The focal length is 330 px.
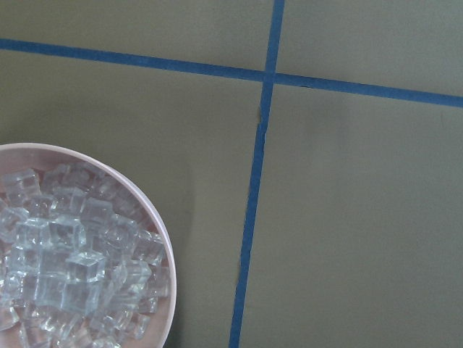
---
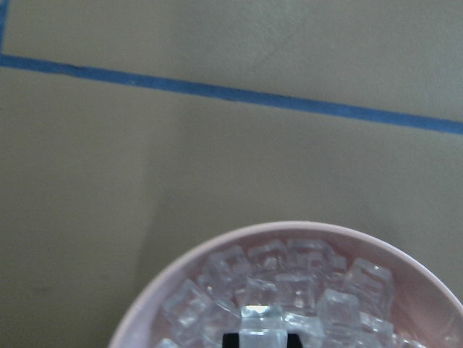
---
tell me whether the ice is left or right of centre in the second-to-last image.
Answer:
Left
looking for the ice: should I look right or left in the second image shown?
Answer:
Right
